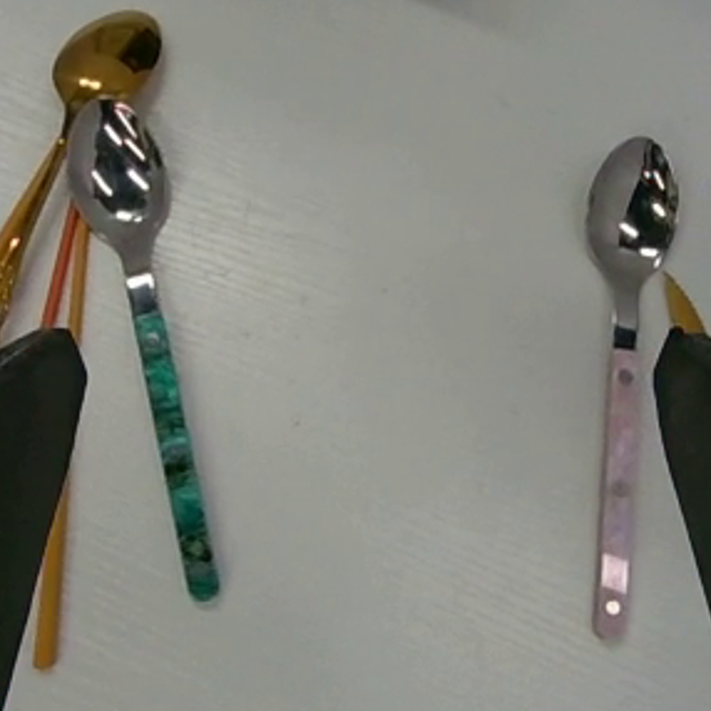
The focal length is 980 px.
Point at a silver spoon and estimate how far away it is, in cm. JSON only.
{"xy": [632, 212], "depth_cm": 42.5}
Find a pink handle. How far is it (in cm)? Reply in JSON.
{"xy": [615, 535], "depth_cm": 39.4}
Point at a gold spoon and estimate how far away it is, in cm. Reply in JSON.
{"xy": [108, 58], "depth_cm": 44.7}
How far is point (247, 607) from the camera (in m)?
0.377
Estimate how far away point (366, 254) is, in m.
0.434
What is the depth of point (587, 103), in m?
0.471
